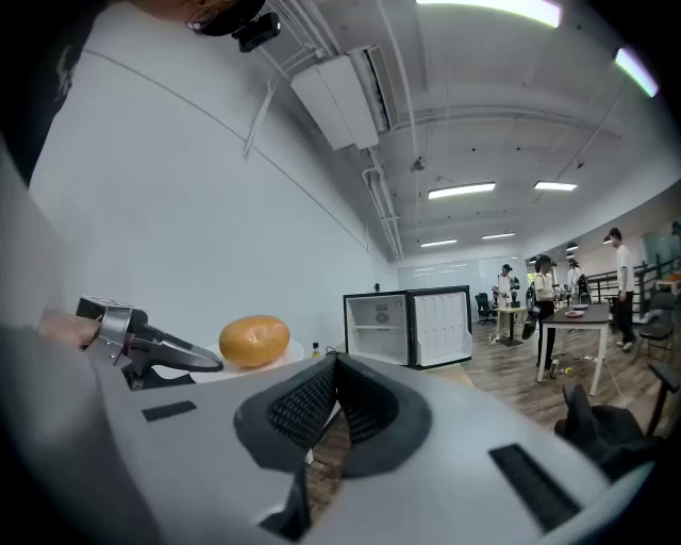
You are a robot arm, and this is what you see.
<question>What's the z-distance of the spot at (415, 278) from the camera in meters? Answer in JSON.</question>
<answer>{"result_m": 4.74}</answer>
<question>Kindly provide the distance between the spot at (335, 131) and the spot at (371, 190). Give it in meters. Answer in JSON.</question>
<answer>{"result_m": 0.98}</answer>
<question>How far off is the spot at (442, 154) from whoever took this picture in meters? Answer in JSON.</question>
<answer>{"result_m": 2.09}</answer>
